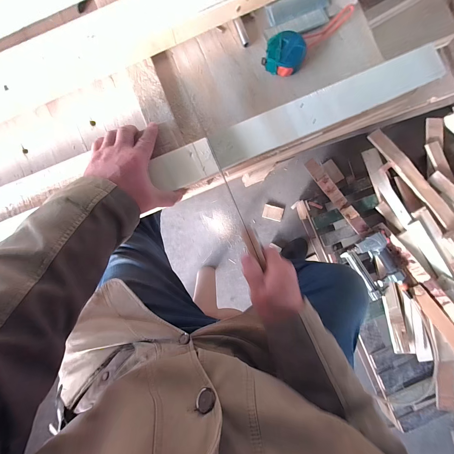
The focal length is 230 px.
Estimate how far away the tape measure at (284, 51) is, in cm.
41.7
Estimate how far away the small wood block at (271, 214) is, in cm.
102.8
